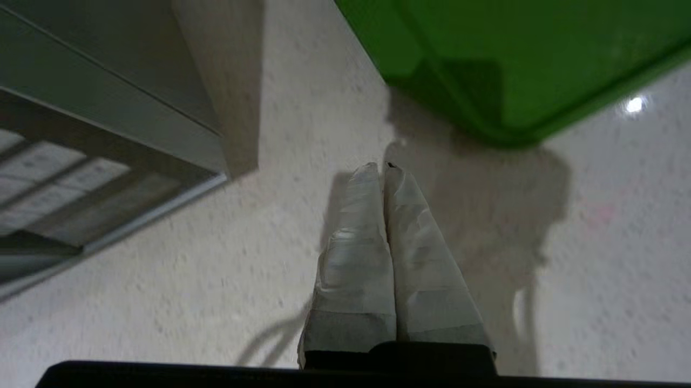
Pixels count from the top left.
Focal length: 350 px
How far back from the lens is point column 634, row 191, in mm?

It's 172 mm away.

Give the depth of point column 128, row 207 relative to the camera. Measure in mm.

I'd say 171 mm.

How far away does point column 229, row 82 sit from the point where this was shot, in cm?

Around 22.6 cm.

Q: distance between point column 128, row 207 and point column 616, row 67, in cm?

Close to 25.7 cm.

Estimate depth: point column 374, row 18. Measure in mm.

It's 196 mm away.

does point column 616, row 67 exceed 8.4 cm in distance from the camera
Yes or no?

yes

